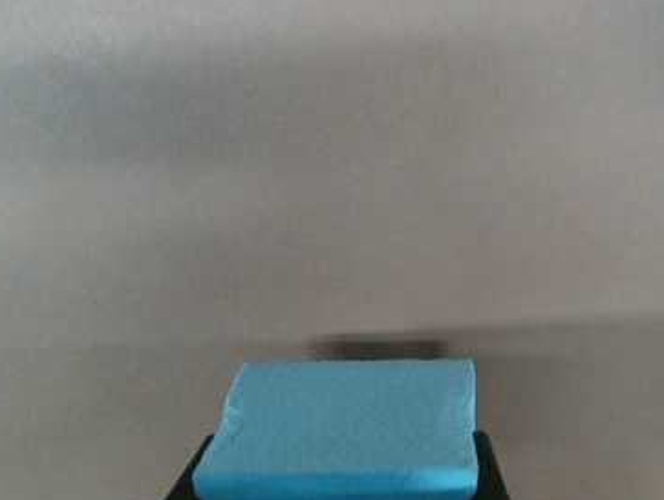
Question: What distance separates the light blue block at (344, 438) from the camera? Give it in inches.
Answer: approximately 5.2 in

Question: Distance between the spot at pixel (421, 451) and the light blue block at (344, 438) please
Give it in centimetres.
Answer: approximately 1.5 cm

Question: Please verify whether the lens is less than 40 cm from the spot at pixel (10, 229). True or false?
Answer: true

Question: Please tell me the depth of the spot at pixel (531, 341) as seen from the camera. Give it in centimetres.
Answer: approximately 18.5 cm

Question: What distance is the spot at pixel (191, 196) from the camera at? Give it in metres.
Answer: approximately 0.190 m

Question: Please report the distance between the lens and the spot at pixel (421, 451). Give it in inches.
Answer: approximately 5.0 in

